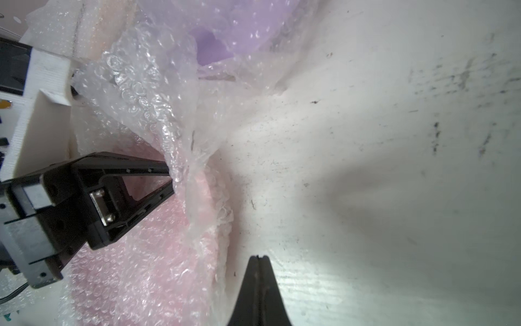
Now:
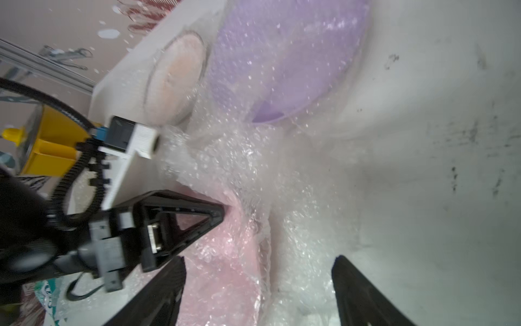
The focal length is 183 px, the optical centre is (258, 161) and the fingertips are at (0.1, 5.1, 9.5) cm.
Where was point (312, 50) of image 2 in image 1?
out of view
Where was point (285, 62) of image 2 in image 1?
out of view
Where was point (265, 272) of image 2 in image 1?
[222, 246]
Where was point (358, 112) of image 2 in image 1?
[328, 57]
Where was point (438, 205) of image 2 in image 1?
[414, 171]
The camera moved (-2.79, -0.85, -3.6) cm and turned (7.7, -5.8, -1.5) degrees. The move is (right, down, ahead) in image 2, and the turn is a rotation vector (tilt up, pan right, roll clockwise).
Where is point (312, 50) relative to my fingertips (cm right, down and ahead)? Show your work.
In image 1: out of view, so can't triangulate
Estimated depth ≈ 18.1 cm
Right of the camera ≈ 5.3 cm
Down from the camera ≈ -10.2 cm
From the fingertips = (right, down, depth) - fingertips = (5.3, -10.2, 18.1) - (0.1, 5.1, 9.5) = (5.2, -15.3, 8.6) cm
Between the fingers? no
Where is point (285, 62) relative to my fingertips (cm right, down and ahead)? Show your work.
In image 1: out of view, so can't triangulate
Estimated depth ≈ 19.4 cm
Right of the camera ≈ 2.8 cm
Down from the camera ≈ -9.7 cm
From the fingertips = (right, down, depth) - fingertips = (2.8, -9.7, 19.4) - (0.1, 5.1, 9.5) = (2.7, -14.8, 9.9) cm
Between the fingers? no
